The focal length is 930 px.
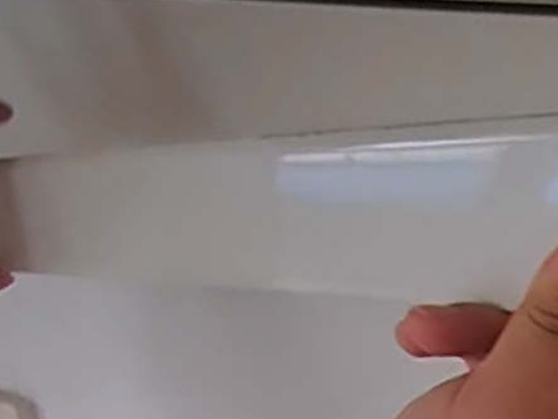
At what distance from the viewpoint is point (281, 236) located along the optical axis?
0.55 meters

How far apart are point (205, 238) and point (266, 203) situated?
39mm

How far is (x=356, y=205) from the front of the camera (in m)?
0.56

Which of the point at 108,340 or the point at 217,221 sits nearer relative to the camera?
the point at 217,221

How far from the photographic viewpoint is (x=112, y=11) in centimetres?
35.4

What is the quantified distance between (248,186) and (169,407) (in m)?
0.25

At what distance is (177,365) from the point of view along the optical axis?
0.64 m

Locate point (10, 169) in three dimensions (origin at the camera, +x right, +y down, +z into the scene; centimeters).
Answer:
(-11.8, -1.7, 41.1)

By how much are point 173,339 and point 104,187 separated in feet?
0.73

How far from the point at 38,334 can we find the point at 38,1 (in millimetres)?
304

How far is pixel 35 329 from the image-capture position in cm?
57.3

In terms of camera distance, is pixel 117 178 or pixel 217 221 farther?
pixel 217 221

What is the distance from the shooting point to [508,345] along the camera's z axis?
0.747ft

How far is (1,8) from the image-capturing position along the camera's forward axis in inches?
12.88

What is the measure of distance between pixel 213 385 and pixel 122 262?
0.757ft

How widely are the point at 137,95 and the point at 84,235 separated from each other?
7.0cm

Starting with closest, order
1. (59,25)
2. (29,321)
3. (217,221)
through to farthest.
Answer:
(59,25) → (217,221) → (29,321)

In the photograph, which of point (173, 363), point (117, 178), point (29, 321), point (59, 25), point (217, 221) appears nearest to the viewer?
point (59, 25)

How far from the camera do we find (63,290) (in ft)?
1.75

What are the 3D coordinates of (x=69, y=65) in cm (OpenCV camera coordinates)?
(-8.8, -6.0, 39.7)

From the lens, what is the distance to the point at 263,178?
1.603 feet

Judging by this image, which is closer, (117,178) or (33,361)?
(117,178)

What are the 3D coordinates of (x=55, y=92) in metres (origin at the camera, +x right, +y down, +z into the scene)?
(-0.099, -0.052, 0.415)
